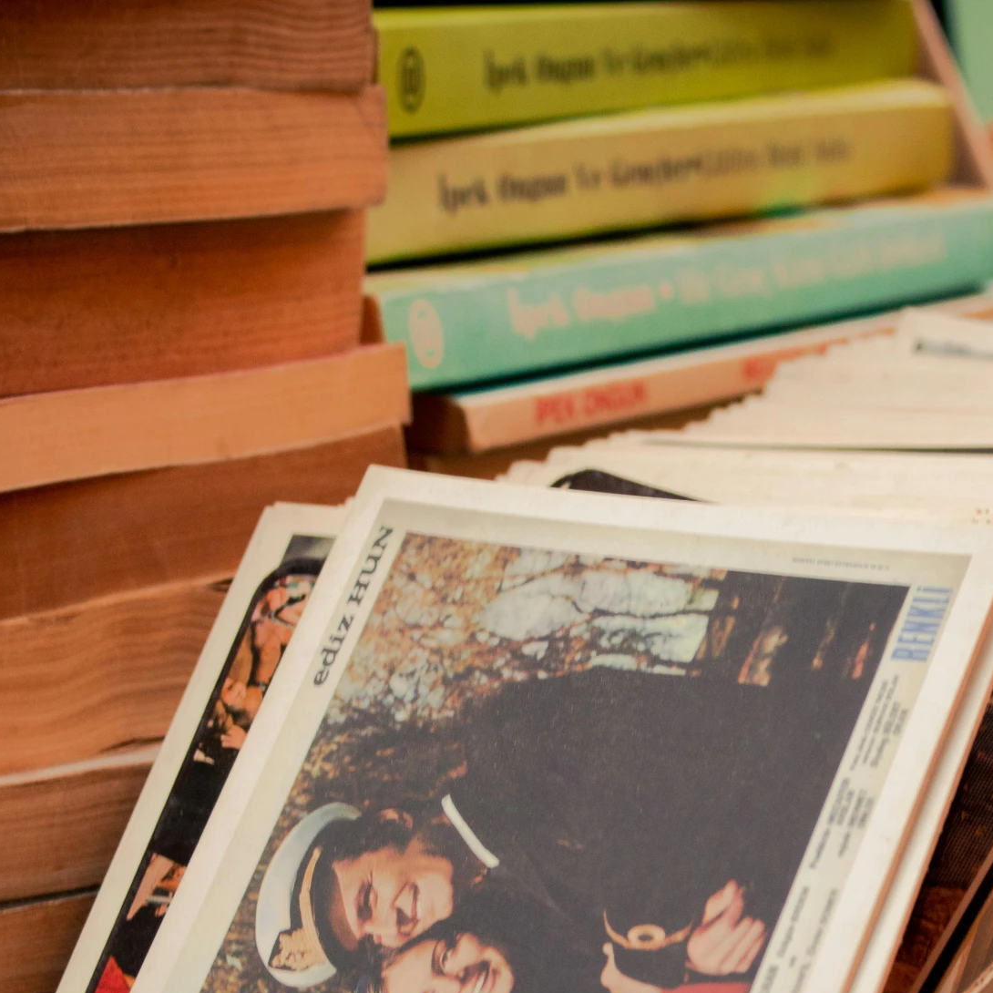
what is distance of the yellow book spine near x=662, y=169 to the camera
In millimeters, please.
771 mm

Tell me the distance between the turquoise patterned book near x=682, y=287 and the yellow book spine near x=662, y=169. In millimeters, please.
42 mm

